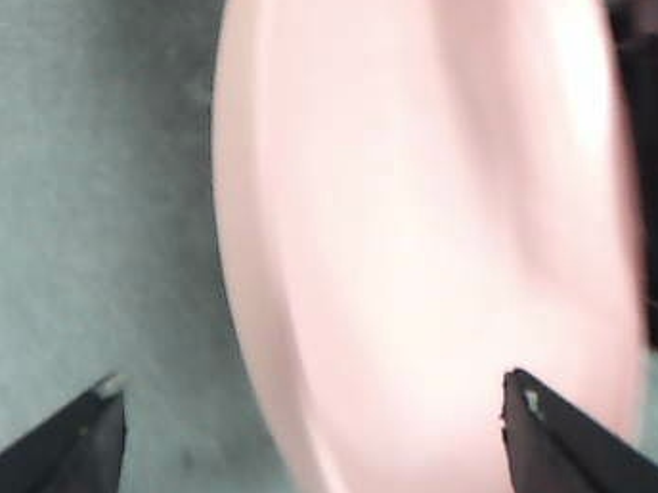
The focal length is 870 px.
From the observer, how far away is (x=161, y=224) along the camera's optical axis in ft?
0.976

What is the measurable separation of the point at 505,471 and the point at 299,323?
8.0 centimetres

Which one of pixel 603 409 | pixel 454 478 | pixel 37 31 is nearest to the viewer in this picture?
pixel 454 478

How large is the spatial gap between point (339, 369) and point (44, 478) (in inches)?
4.86

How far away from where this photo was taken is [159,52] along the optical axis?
29.6 centimetres

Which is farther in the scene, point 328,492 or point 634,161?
point 634,161

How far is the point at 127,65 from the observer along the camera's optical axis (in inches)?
11.62

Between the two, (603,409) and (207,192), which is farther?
(207,192)

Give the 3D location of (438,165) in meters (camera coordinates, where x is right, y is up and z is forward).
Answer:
(0.034, 0.025, 0.264)

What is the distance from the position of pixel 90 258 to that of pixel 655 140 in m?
0.192

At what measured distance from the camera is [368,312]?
23.2cm

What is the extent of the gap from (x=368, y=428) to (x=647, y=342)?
0.383 ft

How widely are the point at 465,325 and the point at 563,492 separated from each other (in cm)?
16.1

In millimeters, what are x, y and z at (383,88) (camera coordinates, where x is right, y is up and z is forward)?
(16, 45, 247)

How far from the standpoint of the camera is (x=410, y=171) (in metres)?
0.254

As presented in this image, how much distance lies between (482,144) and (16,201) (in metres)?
0.157

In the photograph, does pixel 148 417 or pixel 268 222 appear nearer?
pixel 268 222

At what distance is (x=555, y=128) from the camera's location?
0.924ft

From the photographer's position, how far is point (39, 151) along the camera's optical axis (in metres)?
0.293

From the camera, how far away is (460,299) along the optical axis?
0.261 meters

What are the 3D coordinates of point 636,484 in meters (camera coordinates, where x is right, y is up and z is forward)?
(0.032, -0.024, 0.092)

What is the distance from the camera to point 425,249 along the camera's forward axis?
25.5 cm

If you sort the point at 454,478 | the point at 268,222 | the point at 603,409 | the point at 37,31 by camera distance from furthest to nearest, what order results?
the point at 37,31 > the point at 603,409 > the point at 454,478 > the point at 268,222
